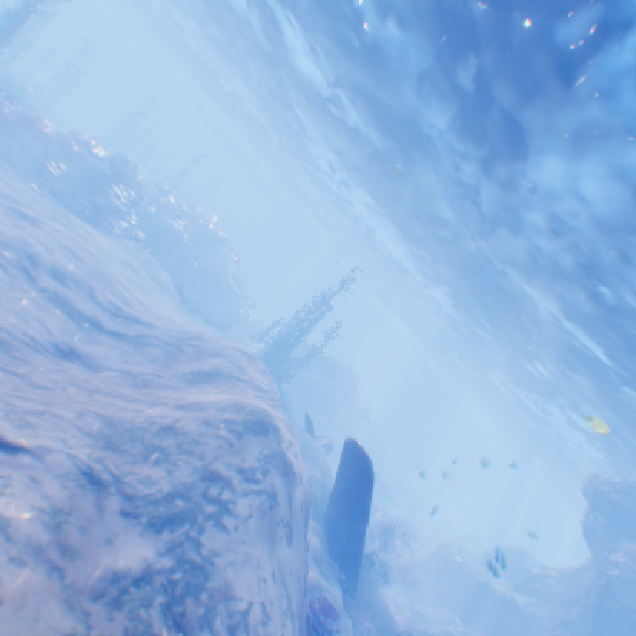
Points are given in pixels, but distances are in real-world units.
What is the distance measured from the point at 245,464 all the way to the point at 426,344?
50476 mm

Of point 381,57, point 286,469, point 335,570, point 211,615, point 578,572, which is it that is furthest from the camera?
point 578,572

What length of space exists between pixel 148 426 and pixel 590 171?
451 inches

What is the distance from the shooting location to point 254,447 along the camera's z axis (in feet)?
29.5

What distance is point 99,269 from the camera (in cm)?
1559

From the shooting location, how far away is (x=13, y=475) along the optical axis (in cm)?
594

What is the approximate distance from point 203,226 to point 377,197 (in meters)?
13.4

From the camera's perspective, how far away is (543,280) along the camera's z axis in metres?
18.6

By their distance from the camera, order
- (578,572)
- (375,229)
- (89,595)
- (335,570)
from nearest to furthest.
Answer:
(89,595) → (335,570) → (578,572) → (375,229)

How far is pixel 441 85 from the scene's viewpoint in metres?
14.3

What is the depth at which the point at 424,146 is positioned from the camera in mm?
18260

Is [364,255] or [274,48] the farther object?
[364,255]

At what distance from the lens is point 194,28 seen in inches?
1350

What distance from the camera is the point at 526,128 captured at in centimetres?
1256

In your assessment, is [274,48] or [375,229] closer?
[274,48]

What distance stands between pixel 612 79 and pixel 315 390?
92.2ft

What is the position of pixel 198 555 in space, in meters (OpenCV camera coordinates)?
(-1.60, 3.20, 6.75)

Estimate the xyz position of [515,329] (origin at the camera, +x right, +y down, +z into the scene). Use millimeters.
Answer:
(10418, 584, 25764)

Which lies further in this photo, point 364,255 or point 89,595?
point 364,255

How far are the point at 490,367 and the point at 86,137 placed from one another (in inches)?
1229

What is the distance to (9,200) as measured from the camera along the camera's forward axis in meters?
16.3

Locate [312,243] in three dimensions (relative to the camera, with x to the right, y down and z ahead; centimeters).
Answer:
(-79, -1168, 7637)

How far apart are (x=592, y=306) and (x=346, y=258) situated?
4228 centimetres
